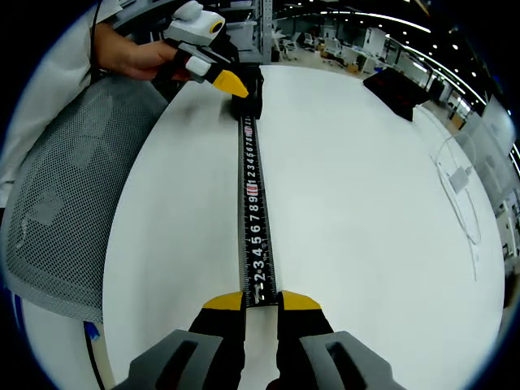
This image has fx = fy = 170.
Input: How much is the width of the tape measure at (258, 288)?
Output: about 2.6 cm
